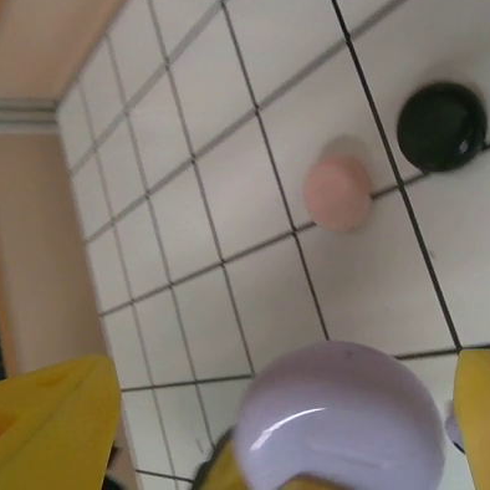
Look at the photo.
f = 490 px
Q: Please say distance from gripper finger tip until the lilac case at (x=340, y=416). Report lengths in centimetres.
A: 2.0 centimetres
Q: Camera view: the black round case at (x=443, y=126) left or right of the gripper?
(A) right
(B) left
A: A
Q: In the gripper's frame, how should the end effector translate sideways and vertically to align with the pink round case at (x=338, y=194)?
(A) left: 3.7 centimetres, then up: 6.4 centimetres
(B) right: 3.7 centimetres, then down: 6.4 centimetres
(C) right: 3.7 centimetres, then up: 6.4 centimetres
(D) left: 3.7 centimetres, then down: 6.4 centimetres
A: B
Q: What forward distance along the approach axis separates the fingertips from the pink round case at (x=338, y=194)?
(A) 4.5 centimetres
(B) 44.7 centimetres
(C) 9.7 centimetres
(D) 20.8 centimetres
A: D
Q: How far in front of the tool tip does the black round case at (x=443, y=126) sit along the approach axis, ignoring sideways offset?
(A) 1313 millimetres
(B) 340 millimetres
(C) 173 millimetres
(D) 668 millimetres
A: C
